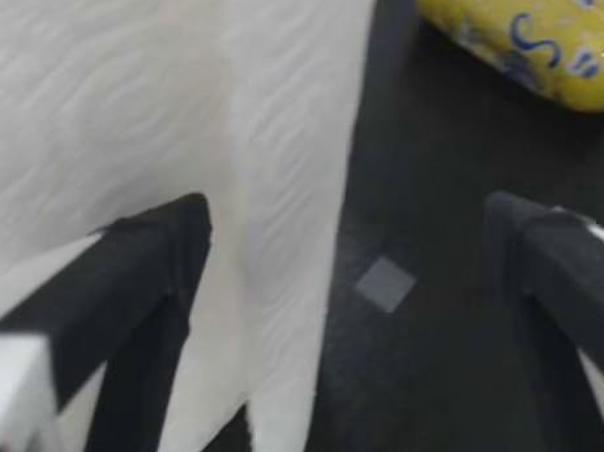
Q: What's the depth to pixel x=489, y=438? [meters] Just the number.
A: 0.322
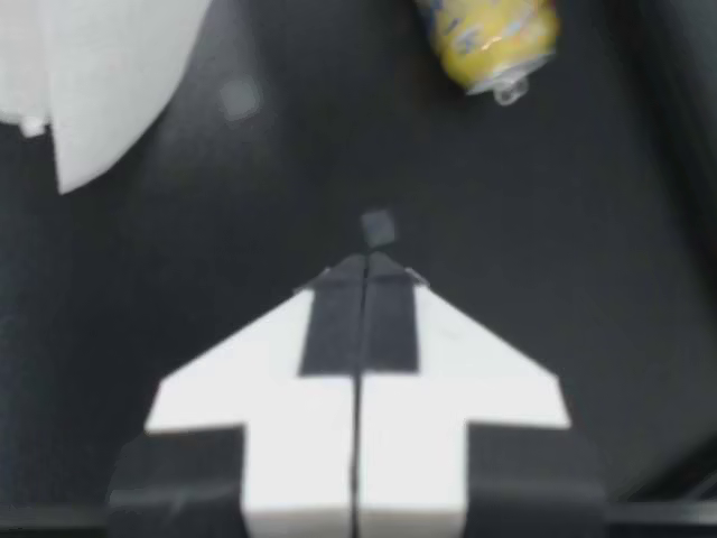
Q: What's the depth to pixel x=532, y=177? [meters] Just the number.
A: 0.483
